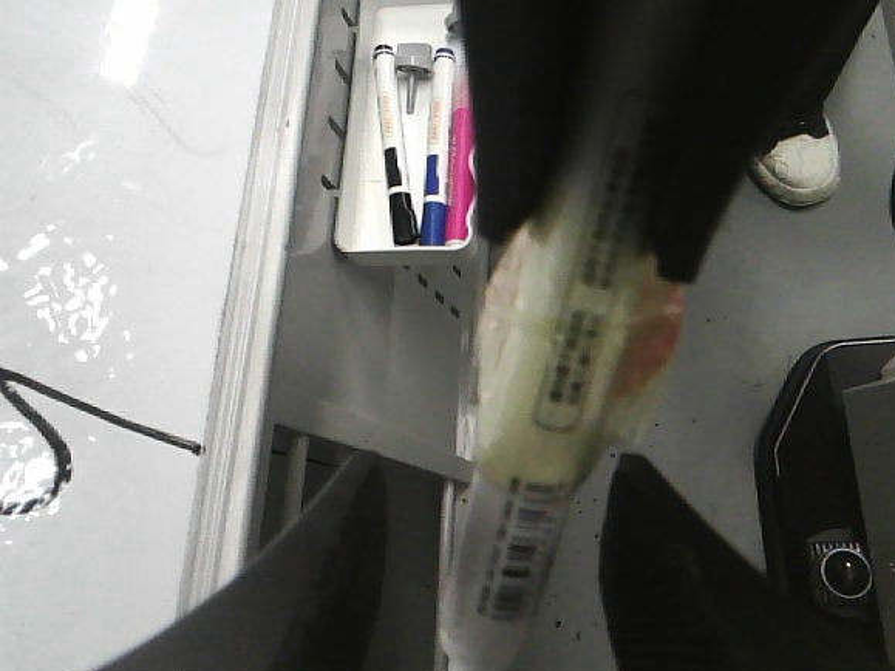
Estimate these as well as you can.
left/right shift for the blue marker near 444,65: left 2.7 centimeters
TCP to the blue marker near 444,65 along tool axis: 41.2 centimeters
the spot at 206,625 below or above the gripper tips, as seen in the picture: below
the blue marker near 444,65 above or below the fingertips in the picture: above
